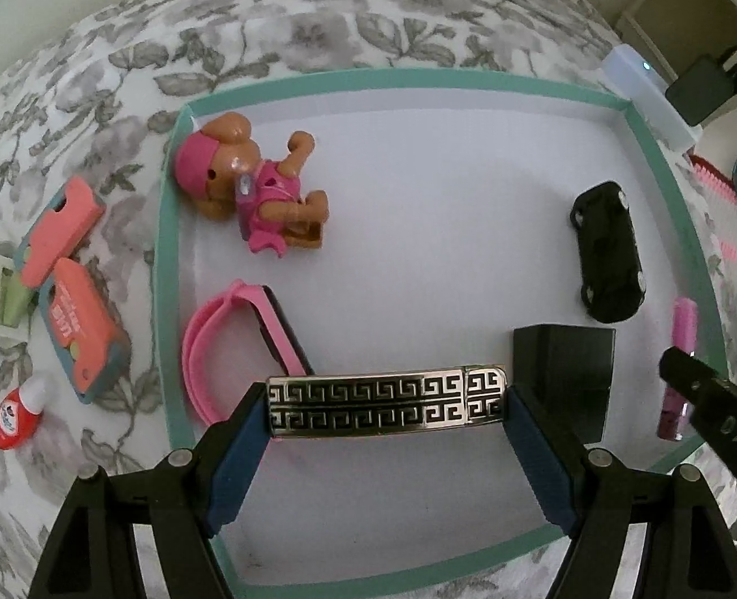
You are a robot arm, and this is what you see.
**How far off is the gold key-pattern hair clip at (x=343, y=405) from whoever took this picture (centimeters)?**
10.5 cm.

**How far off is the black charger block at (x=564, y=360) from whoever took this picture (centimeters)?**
11.9 cm.

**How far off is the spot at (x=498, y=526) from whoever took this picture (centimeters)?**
13.0 cm.

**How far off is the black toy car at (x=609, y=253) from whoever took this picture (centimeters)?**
14.2 cm.

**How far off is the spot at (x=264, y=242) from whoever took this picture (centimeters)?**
12.9 cm.

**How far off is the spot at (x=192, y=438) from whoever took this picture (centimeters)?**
11.9 cm.

